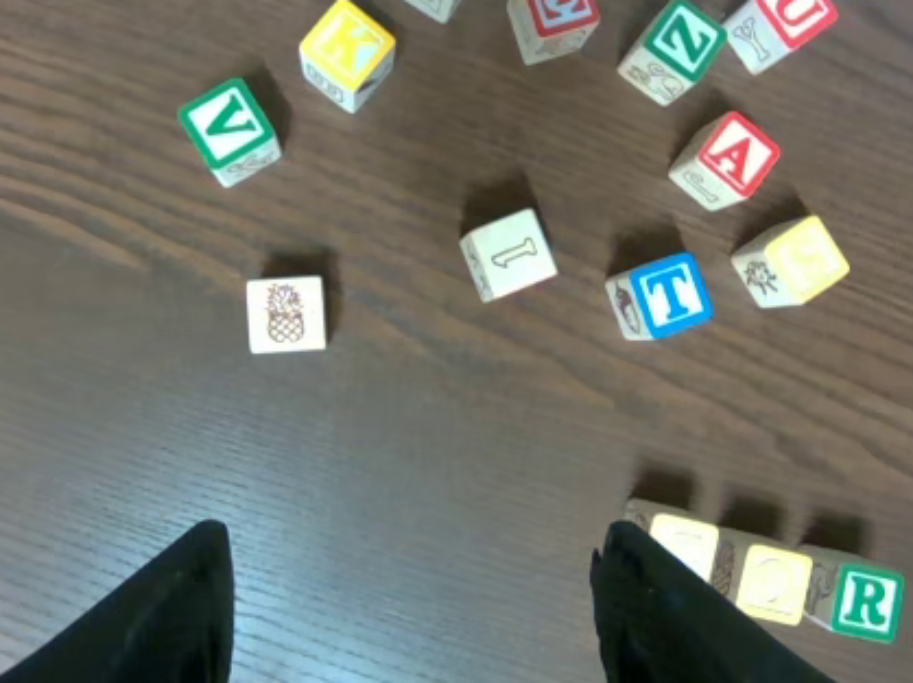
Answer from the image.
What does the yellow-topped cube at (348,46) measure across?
0.03 meters

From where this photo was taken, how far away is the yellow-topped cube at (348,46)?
0.30 meters

